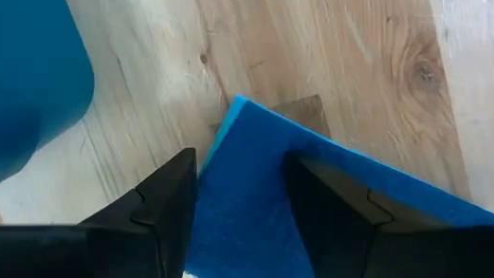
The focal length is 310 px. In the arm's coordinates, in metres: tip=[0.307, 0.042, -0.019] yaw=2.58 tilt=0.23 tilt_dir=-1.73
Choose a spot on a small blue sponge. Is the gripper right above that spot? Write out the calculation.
Small blue sponge: pixel (252, 141)
Going straight down, the gripper lands at: (245, 163)
Offset right in the image: about 0.003 m
Offset up in the image: about 0.010 m
Image right, in the arm's axes = (cos(yaw), sin(yaw)) = (cos(2.58), sin(2.58)) = (-0.846, 0.533)
Image up, in the arm's axes = (-sin(yaw), cos(yaw)) = (-0.533, -0.846)
Move = offset right * image right + offset up * image up = 0.003 * (-0.846, 0.533) + 0.010 * (-0.533, -0.846) = (-0.008, -0.007) m
Target = tip + move = (0.307, 0.042) + (-0.008, -0.007) = (0.299, 0.035) m
Length of the move = sqrt((-0.008)^2 + (-0.007)^2) = 0.011 m
Lined up (within 0.02 m)? 0.011 < 0.02, so yes
